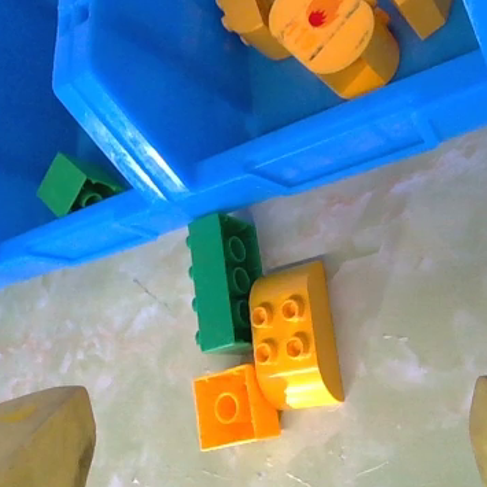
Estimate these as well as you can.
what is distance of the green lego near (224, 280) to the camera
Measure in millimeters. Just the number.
243
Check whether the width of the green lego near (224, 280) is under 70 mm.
yes
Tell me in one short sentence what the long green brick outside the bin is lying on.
The long green brick is lying on a pale, marbled surface.
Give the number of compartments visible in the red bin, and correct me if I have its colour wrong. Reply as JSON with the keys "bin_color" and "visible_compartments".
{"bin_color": "blue", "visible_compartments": 2}
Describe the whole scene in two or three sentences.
A blue divided bin sits at the top of the view, with a green brick in one compartment and yellow-orange pieces in the other. Outside it, a green brick, a yellow brick with a rounded side and a smaller orange brick lie close together on a pale, marbled surface. The yellowish tips of a gripper show at the lower left and right edges.
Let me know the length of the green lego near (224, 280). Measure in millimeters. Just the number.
64
